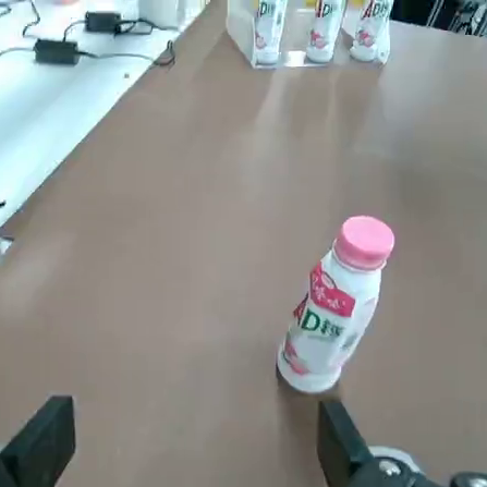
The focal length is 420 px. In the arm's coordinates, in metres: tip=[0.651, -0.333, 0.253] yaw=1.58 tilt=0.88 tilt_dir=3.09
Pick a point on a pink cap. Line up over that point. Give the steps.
Pink cap: at (366, 240)
Where the gripper would land: below the image
Offset right in the image ≈ 0.115 m
Offset up in the image ≈ 0.154 m
Image right, in the arm's axes = (cos(yaw), sin(yaw)) = (cos(1.58), sin(1.58)) = (-0.009, 1.000)
Image up, in the arm's axes = (-sin(yaw), cos(yaw)) = (-1.000, -0.009)
Move = offset right × image right + offset up × image up = 0.115 × (-0.009, 1.000) + 0.154 × (-1.000, -0.009) = (-0.155, 0.114) m
Target = tip + move = (0.651, -0.333) + (-0.155, 0.114) = (0.496, -0.219) m
Length of the move = √((-0.155)² + 0.114²) = 0.192 m
Lined up before moving (within 0.02 m)? 0.192 ≥ 0.02, so no
